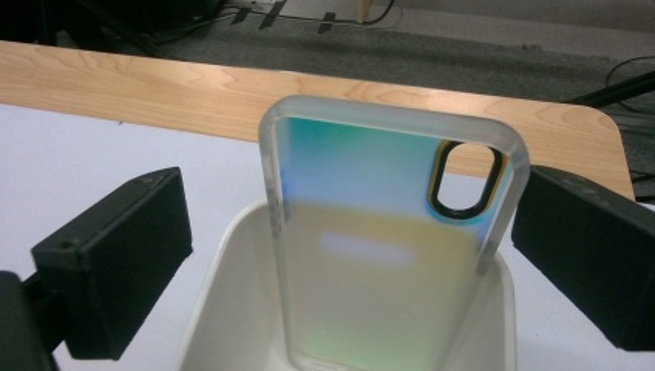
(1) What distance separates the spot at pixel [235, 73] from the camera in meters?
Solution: 0.34 metres.
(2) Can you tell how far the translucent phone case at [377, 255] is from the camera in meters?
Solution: 0.12 metres.
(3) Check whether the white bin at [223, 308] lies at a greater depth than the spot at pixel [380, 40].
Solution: No.
